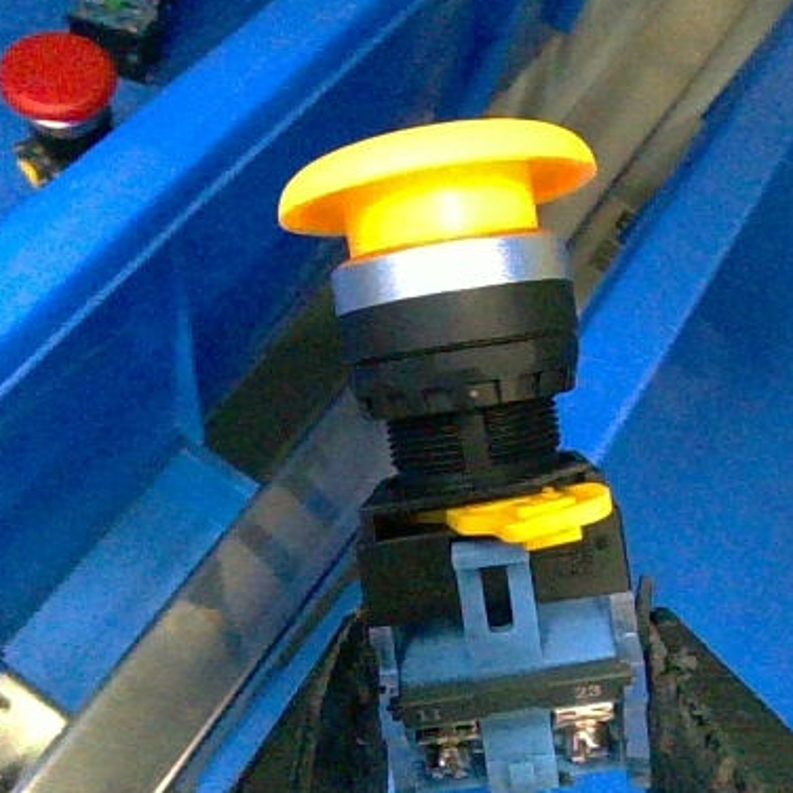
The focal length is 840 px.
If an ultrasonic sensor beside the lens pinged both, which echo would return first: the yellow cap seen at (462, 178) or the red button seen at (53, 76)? the yellow cap
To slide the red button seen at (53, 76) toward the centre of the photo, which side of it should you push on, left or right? left
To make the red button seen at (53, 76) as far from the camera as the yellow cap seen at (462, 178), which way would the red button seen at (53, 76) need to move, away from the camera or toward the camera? toward the camera
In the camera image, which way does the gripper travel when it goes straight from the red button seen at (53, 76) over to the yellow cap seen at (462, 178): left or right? right
